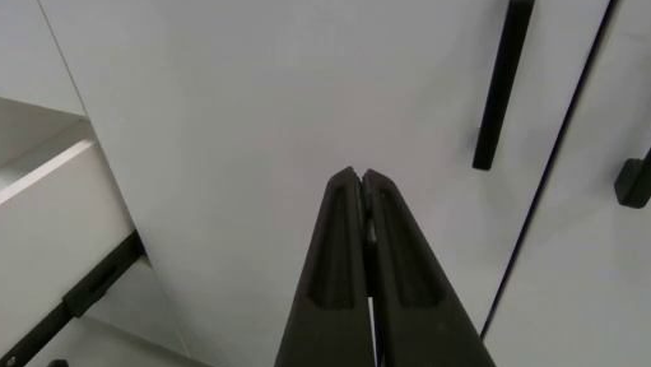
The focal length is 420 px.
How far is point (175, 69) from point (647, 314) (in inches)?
15.34

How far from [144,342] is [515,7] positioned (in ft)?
2.57

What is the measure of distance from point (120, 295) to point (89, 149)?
0.958 ft

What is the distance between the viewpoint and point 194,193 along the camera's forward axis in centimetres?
39.3

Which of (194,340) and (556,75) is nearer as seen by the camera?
(556,75)

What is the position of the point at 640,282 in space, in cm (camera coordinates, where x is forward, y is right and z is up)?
(27.7, 21.6, -6.8)

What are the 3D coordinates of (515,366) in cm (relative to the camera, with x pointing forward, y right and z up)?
(37.8, 17.7, -17.2)

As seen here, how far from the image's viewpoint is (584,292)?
0.30 m

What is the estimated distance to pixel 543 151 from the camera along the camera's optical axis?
24.6 cm

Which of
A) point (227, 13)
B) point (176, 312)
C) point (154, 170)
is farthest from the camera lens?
point (176, 312)

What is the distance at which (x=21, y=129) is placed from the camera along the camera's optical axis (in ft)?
2.10

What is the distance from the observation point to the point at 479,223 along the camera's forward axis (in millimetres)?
295

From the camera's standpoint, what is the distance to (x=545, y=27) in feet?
0.68

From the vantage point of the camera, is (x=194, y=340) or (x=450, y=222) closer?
(x=450, y=222)

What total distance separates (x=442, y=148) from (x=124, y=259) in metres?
0.40

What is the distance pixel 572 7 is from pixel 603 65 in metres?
0.04

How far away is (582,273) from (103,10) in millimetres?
393

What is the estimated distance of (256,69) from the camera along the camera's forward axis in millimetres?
283

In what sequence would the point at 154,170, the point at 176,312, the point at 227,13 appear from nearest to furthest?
the point at 227,13 < the point at 154,170 < the point at 176,312

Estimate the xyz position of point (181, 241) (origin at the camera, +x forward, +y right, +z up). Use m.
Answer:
(0.453, -0.159, -0.064)

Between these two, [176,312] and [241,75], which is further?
[176,312]

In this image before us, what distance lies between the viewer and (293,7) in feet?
0.81

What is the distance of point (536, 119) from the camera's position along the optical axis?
0.776 ft
